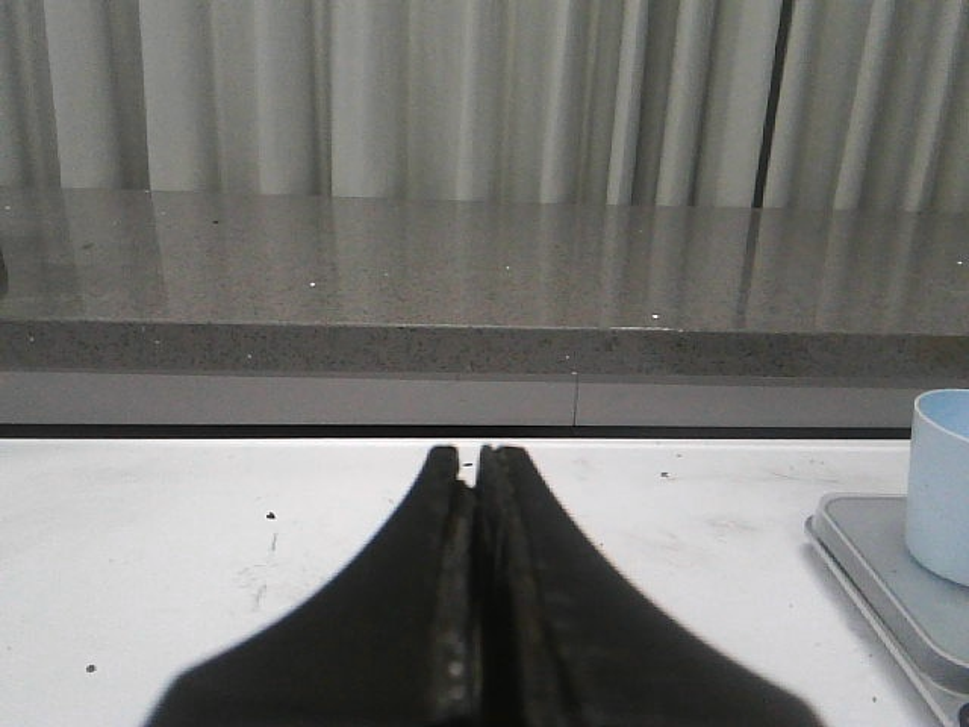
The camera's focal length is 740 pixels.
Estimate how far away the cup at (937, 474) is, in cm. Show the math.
Actual size ~ 9.5 cm
Edge pixels: (937, 391), (937, 573)
Apparent size = 573 - 391 = 182 px
Depth = focal length * actual size / apparent size = 740 * 9.5 / 182 = 38.6 cm
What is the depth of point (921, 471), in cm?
38.1
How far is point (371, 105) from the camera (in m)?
1.133
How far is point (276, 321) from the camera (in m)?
0.575
